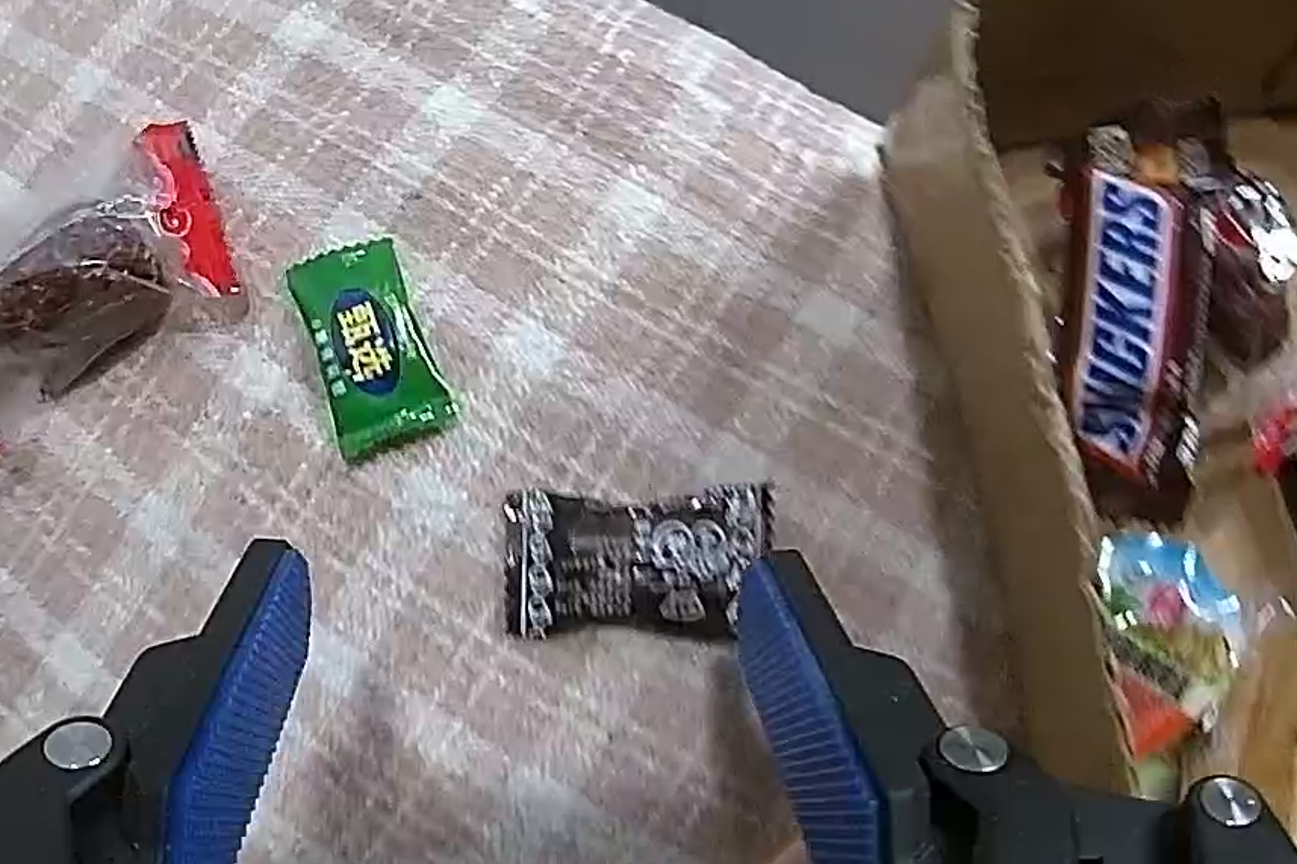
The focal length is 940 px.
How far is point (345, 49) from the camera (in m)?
0.217
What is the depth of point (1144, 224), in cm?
14.0
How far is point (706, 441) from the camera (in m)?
0.180
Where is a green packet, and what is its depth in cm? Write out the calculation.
Pixel: (388, 392)
Endpoints: (319, 364), (420, 328)
Size in pixels = √((420 - 319)² + (364 - 328)²) = 107 px
True size ≈ 2.2 cm
Distance = focal length × true size / size in pixels = 940 × 2.2 / 107 = 19.3 cm
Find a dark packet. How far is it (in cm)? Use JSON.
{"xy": [665, 563], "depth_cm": 16.3}
